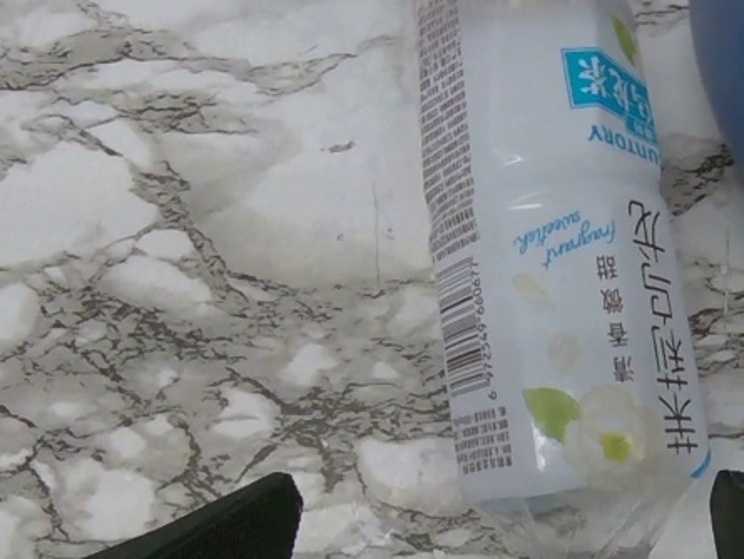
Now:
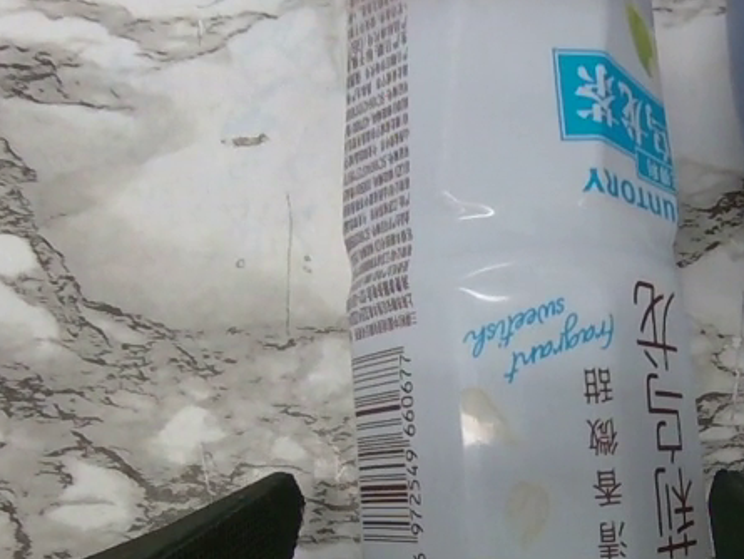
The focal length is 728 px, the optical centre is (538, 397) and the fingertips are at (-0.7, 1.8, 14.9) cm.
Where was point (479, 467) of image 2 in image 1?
[528, 325]
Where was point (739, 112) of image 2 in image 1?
[707, 91]
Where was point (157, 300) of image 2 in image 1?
[282, 268]
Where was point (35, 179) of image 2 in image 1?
[189, 188]
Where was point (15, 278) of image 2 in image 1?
[179, 260]
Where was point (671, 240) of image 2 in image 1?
[656, 177]
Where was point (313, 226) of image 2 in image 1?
[392, 206]
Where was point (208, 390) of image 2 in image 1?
[322, 331]
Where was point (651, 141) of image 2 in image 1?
[636, 109]
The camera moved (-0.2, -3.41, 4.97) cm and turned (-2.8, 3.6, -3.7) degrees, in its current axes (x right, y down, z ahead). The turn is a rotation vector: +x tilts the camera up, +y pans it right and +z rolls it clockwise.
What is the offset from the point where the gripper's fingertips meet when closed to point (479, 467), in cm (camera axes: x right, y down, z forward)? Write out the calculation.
Match in image 1: (528, 325)
Lens distortion: small
Corrected for the turn = (528, 325) rotated by (2.8, -3.6, 3.7) degrees = (488, 287)
Parallax in y = 287 - 467 = -180 px
Pixels from centre = 287 - 397 = -110 px
Depth = (focal length * move down - pixels from centre * move ahead) / parallax = (728 * (-3.41) - (-110) * 4.97) / (-180) = (-2482.48 - (-546.7)) / (-180) = -1935.78 / (-180) = 10.8 cm
Right of the camera = (x - centre x) * depth / focal length = (479 - 538) * 10.8 / 728 = -0.9 cm
Down from the camera = (y - centre y) * depth / focal length = (467 - 397) * 10.8 / 728 = 1.0 cm
Offset = (right, down, depth) - fingertips = (-0.9, 1.0, 10.8) - (-0.7, 1.8, 14.9) = (-0.2, -0.8, -4.1) cm
Would the fingertips close on that exact spot? no
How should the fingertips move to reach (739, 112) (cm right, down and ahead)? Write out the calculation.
Match in image 1: (707, 91)
Lens distortion: small
Corrected for the turn = (707, 91) rotated by (2.8, -3.6, 3.7) degrees = (683, 63)
Parallax in x = 683 - 739 = -56 px
Pixels from centre = 683 - 538 = 145 px
Depth = (focal length * move right - pixels from centre * move ahead) / parallax = (728 * (-0.2) - 145 * 4.97) / (-56) = (-145.6 - 720.65) / (-56) = -866.25 / (-56) = 15.5 cm
Right of the camera = (x - centre x) * depth / focal length = (739 - 538) * 15.5 / 728 = 4.3 cm
Down from the camera = (y - centre y) * depth / focal length = (112 - 397) * 15.5 / 728 = -6.1 cm
Offset = (right, down, depth) - fingertips = (4.3, -6.1, 15.5) - (-0.7, 1.8, 14.9) = (5.0, -7.9, 0.6) cm
Would the fingertips close on that exact spot? no
